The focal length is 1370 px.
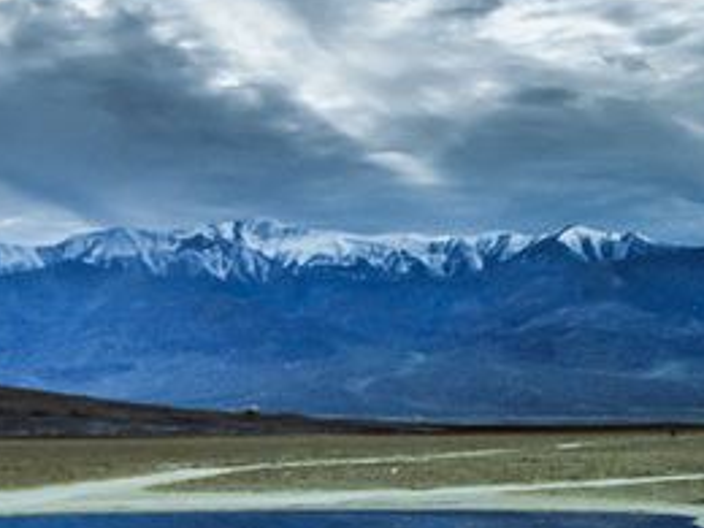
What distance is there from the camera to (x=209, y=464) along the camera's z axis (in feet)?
195

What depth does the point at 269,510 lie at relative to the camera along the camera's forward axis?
115ft

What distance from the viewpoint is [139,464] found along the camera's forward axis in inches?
2332

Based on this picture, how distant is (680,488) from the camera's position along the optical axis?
1619 inches

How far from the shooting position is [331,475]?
49.5 meters

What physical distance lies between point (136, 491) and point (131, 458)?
21742 millimetres

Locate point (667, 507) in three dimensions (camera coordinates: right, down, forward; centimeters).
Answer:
(789, 614, 3463)

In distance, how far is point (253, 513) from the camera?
3438 cm

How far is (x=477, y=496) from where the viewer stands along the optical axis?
126ft

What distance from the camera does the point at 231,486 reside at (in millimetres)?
44111

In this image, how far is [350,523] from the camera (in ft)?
103

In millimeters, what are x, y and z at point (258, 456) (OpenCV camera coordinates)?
(-4513, 9290, 65528)

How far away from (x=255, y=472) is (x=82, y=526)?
20.8 m

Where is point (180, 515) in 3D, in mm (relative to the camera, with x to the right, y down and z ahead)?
(-4285, 6281, 33636)
